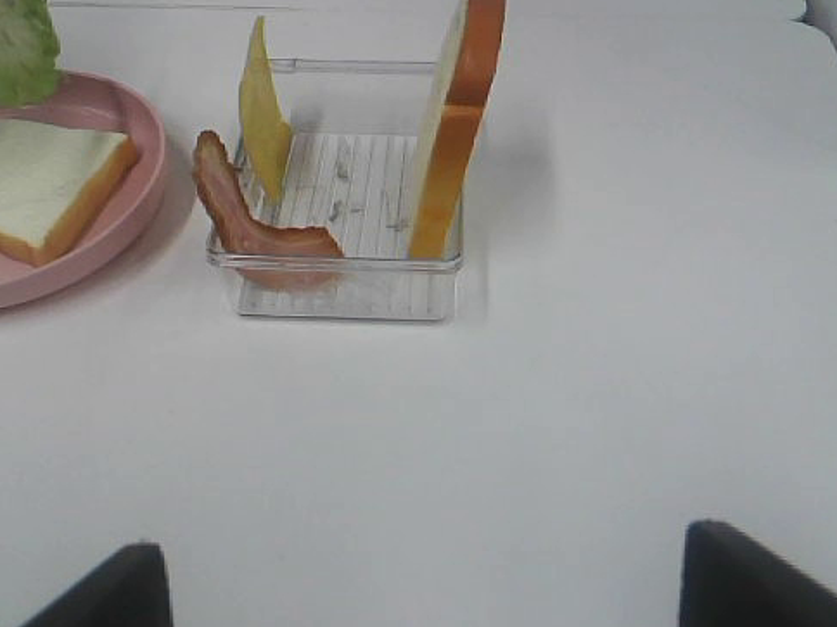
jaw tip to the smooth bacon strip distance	355 mm
